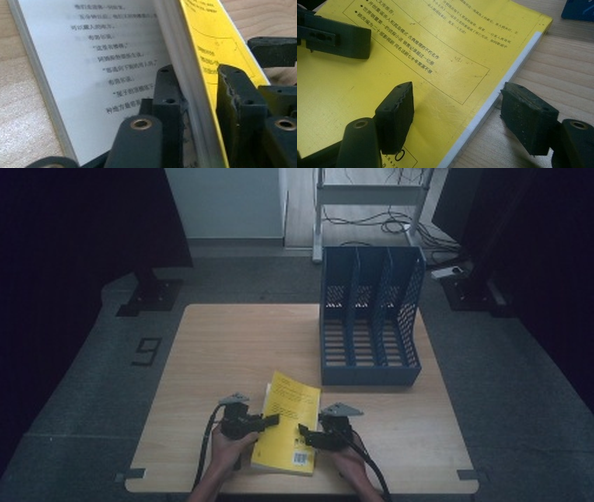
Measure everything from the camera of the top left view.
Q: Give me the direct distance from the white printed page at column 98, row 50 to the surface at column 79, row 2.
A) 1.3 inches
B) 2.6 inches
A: A
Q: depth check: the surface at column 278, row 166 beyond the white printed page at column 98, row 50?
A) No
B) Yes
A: A
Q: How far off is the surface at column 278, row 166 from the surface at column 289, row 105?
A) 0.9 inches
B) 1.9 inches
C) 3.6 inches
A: C
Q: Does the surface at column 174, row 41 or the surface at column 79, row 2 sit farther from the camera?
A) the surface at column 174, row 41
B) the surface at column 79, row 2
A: B
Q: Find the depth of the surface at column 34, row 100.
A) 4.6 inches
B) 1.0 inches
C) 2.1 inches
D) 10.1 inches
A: A
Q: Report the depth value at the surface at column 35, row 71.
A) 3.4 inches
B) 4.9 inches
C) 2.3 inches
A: B
